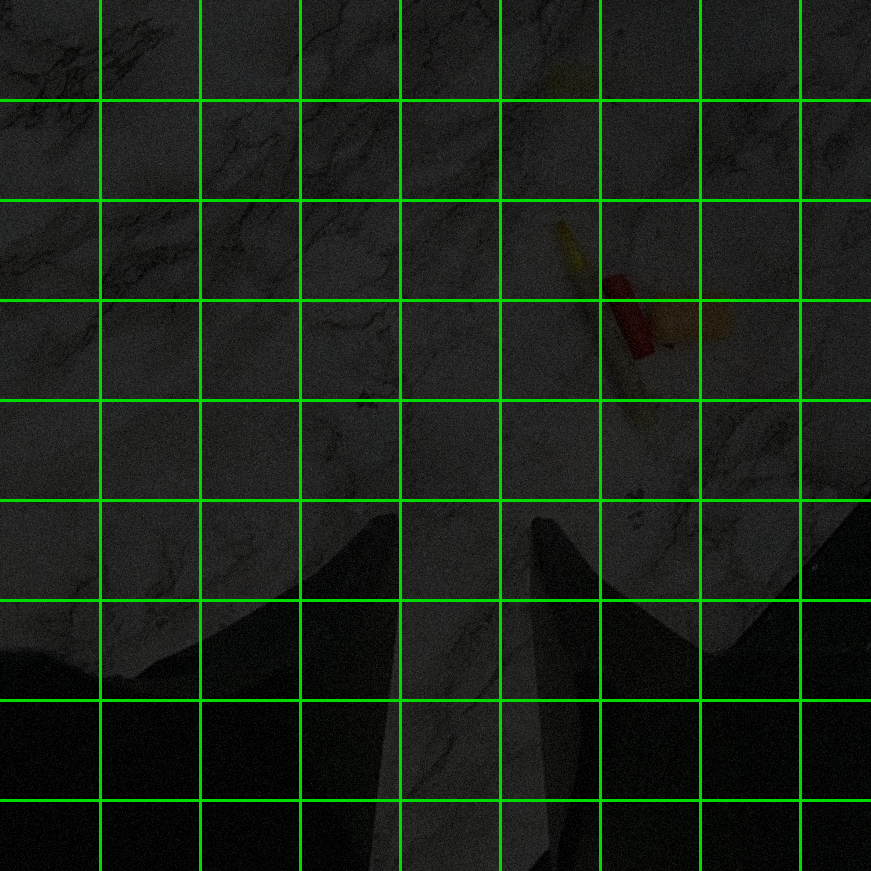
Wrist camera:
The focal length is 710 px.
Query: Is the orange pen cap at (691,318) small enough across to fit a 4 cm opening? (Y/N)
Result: Y
